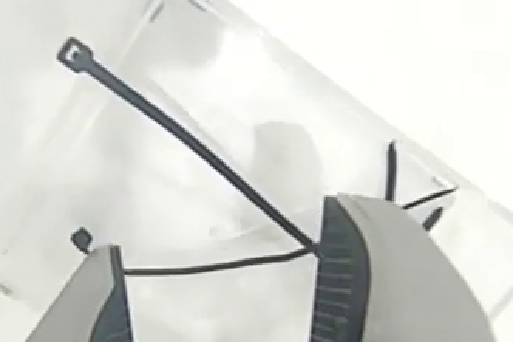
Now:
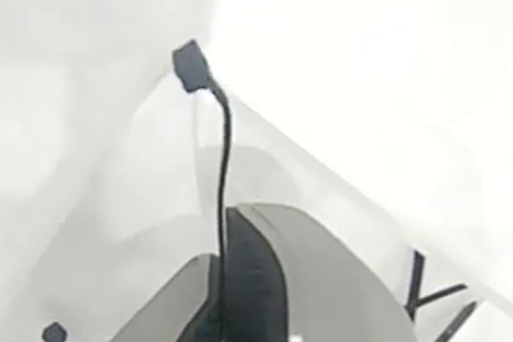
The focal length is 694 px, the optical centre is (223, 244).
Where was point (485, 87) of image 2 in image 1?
[464, 3]
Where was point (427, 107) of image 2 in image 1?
[411, 22]
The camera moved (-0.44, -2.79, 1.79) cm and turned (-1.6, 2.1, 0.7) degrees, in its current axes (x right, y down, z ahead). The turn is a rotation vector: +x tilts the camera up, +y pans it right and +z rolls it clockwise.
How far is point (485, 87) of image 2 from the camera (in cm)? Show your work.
Same point in image 1: (464, 3)
Lens distortion: small
Corrected for the turn = (464, 3) rotated by (1.6, -2.1, -0.7) degrees = (435, -19)
Shift in y = -19 - 87 = -106 px
Pixels from centre = -19 - 244 = -263 px
Depth = (focal length * move down - pixels from centre * move ahead) / shift = (694 * (-2.79) - (-263) * 1.79) / (-106) = (-1936.26 - (-470.77)) / (-106) = -1465.49 / (-106) = 13.8 cm
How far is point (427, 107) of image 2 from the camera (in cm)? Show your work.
Same point in image 1: (411, 22)
Lens distortion: small
Corrected for the turn = (411, 22) rotated by (1.6, -2.1, -0.7) degrees = (383, 0)
Shift in y = 0 - 107 = -107 px
Pixels from centre = 0 - 244 = -244 px
Depth = (focal length * move down - pixels from centre * move ahead) / shift = (694 * (-2.79) - (-244) * 1.79) / (-107) = (-1936.26 - (-436.76)) / (-107) = -1499.5 / (-107) = 14.0 cm
